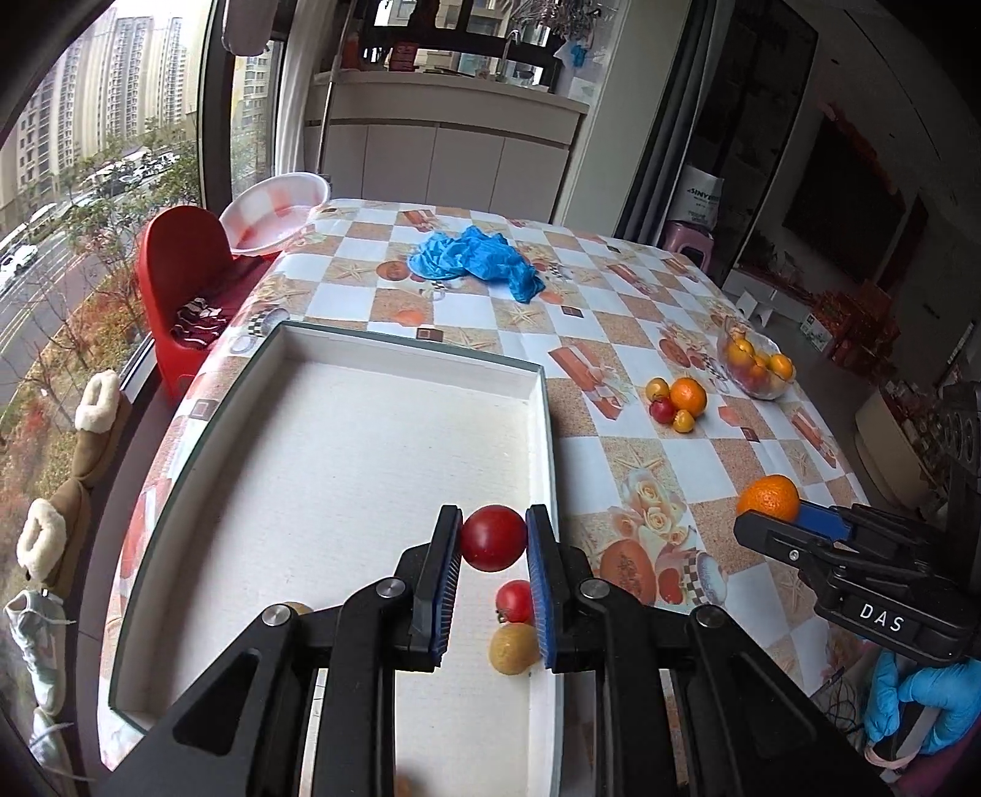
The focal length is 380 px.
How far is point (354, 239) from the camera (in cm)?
44.1
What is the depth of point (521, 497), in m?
0.24
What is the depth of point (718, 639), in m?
0.06
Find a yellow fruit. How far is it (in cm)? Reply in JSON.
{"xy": [655, 388], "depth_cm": 32.6}
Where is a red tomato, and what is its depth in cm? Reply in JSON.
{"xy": [495, 532], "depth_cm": 10.6}
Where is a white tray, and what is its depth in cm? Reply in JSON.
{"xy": [332, 455], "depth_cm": 22.3}
